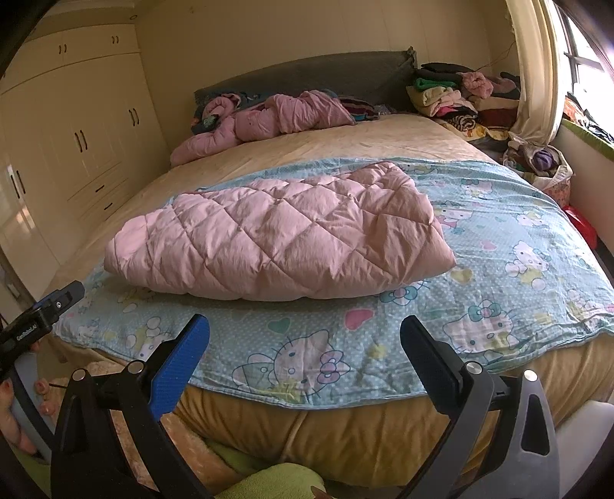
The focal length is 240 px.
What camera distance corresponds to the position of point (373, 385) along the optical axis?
0.206 metres

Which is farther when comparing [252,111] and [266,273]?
[252,111]

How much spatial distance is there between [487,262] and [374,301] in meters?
0.192

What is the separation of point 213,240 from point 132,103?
2907 mm

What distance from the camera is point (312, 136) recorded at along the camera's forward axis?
47.08 inches

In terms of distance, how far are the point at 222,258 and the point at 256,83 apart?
217.1cm

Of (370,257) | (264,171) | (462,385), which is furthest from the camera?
(264,171)

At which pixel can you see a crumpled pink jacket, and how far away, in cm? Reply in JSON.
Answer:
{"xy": [269, 115], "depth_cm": 136.5}

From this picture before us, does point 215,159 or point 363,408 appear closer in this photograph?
point 363,408

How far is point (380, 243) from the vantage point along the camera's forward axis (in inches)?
9.86

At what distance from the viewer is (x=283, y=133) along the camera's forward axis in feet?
4.684

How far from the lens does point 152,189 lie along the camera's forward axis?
113.8 centimetres

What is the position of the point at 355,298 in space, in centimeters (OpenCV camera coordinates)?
(6.4, 6.1, 29.2)

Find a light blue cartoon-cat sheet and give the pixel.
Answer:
(518, 276)

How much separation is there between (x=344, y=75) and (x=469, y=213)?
1.893 m

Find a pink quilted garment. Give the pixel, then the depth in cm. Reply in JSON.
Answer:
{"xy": [284, 238], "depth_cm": 28.4}

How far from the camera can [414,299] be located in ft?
0.900

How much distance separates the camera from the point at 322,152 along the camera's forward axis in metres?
0.884

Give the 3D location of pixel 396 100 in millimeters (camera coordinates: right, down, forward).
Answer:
(794, -1307, 1627)

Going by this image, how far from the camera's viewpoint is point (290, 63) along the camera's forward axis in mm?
1658
